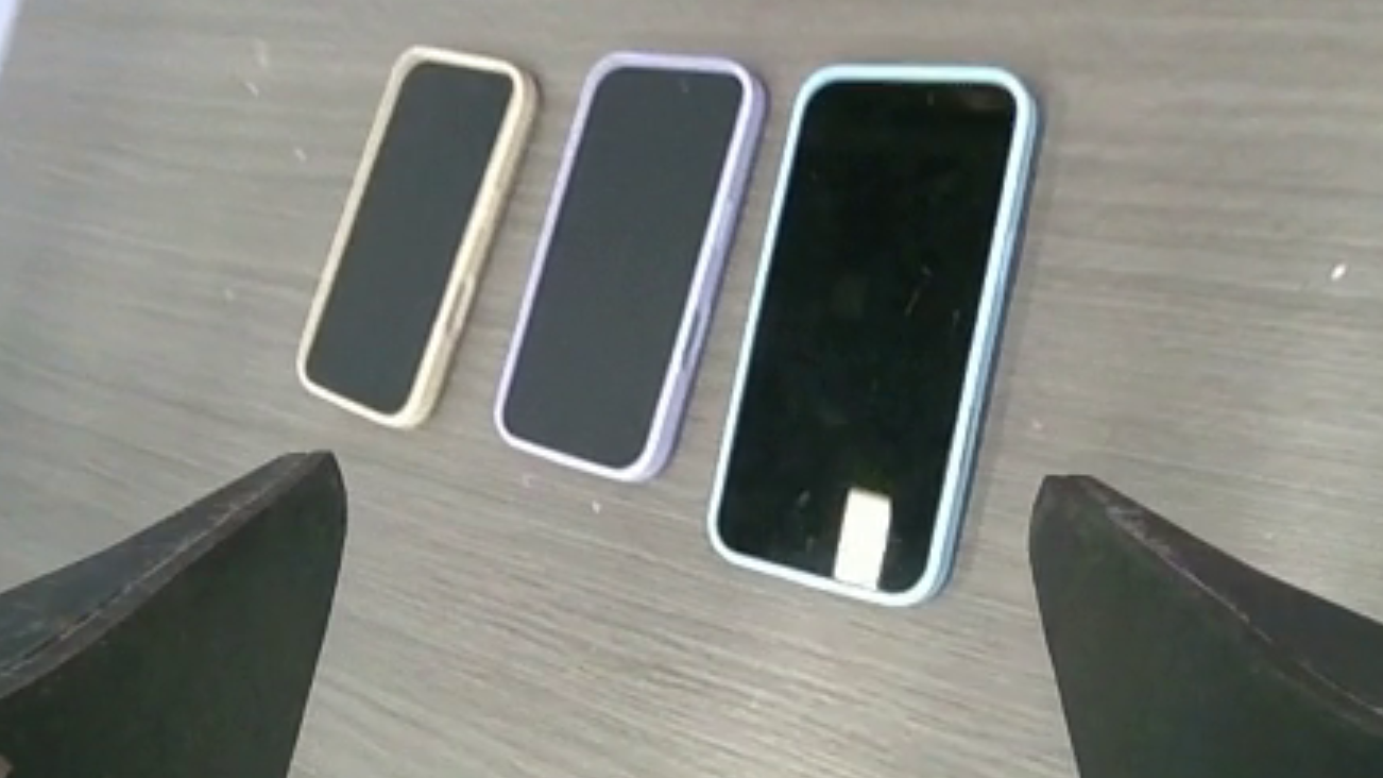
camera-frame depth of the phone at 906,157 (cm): 40
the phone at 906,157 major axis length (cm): 17
